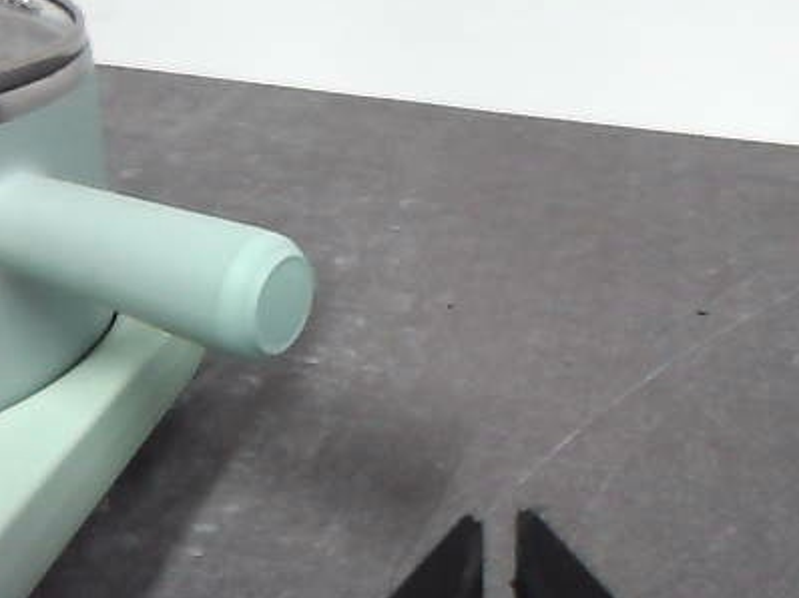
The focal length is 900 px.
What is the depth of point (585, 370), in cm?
40.4
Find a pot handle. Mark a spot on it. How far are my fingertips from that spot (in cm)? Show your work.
Where the fingertips would meet: at (502, 545), depth ≈ 12.3 cm
Pot handle: at (227, 285), depth ≈ 20.4 cm
Ahead = object depth - fingertip depth = 20.4 - 12.3 = 8.1 cm
Right of the fingertips ≈ -6.1 cm
Down from the fingertips ≈ -3.9 cm
Total distance = √(ahead² + right² + down²) = √(8.1² + (-6.1)² + (-3.9)²) = 10.9 cm
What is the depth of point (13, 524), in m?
0.223
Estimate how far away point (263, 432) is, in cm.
34.7
